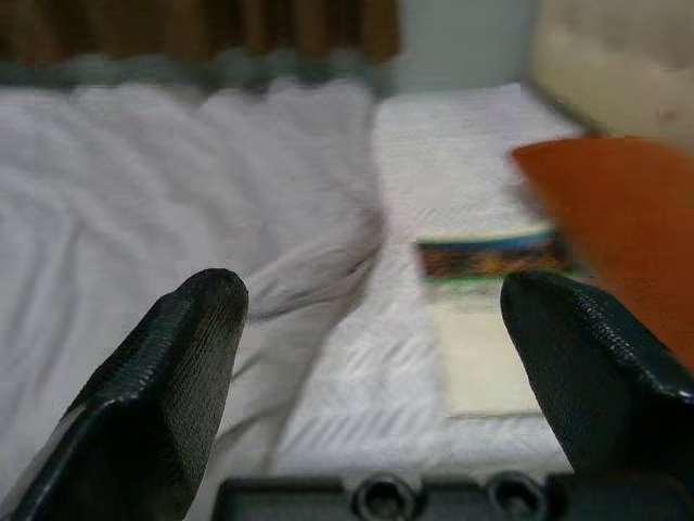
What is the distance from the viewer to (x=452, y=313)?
1.616ft

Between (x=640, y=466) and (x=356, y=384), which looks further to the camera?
(x=356, y=384)

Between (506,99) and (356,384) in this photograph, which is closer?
(356,384)

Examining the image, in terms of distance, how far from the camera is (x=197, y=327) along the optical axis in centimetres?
7.3

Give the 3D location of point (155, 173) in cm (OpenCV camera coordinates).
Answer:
(-32.5, -14.0, 73.7)

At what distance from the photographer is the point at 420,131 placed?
89.7 centimetres

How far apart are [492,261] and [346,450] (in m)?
0.30

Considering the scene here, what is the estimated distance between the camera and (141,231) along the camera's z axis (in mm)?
594

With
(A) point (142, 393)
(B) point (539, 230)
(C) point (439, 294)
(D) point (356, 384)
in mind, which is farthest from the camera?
(B) point (539, 230)

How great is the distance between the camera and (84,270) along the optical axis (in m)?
0.53

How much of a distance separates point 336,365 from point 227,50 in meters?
0.82

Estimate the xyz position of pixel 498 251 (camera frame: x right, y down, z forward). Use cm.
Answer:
(19.9, -0.7, 57.7)

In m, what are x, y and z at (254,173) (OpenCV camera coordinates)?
(-0.156, -0.138, 0.726)

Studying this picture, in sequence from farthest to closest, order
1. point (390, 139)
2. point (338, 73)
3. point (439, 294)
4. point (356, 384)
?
point (338, 73) > point (390, 139) > point (439, 294) > point (356, 384)

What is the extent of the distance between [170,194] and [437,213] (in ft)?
1.34

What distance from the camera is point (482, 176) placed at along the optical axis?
74.7 centimetres

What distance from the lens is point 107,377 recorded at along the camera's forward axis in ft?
0.20

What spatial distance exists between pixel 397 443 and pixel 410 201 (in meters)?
0.40

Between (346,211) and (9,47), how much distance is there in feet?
2.92

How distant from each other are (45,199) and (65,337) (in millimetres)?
322

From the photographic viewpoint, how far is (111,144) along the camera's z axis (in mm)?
819

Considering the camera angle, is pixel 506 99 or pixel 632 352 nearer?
pixel 632 352

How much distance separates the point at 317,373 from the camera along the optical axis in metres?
0.43
